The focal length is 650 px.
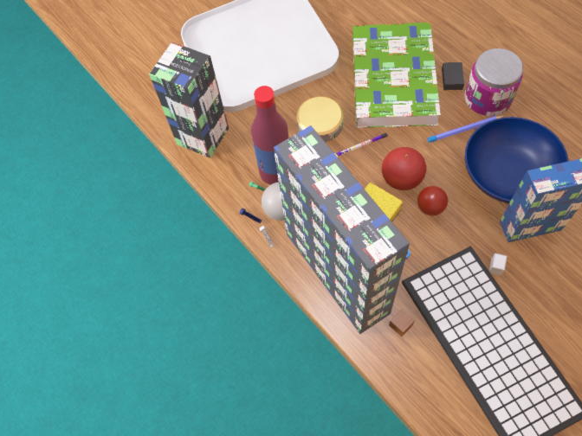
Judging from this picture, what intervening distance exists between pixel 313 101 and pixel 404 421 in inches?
22.71

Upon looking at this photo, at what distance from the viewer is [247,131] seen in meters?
1.215

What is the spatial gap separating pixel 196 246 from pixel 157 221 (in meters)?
0.151

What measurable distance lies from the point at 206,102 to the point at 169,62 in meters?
0.094

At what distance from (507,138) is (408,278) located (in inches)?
12.73

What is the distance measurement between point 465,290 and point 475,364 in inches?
4.65

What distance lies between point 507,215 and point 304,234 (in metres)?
0.338

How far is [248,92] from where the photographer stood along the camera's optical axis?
1.249m

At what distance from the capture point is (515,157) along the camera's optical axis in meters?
1.153

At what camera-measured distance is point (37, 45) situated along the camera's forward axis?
225.8 cm

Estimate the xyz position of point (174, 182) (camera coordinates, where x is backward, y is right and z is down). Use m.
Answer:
(-1.979, -0.360, -0.108)

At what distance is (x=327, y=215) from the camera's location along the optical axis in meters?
0.813

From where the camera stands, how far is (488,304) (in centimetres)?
102.6

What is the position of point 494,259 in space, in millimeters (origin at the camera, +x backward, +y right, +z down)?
(-1047, 323, 67)

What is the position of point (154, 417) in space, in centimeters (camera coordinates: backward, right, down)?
(-167.3, -35.6, 52.1)

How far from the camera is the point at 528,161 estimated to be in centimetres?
114.7

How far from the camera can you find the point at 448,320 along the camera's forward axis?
1022 mm

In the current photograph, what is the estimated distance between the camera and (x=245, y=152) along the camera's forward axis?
1.194m
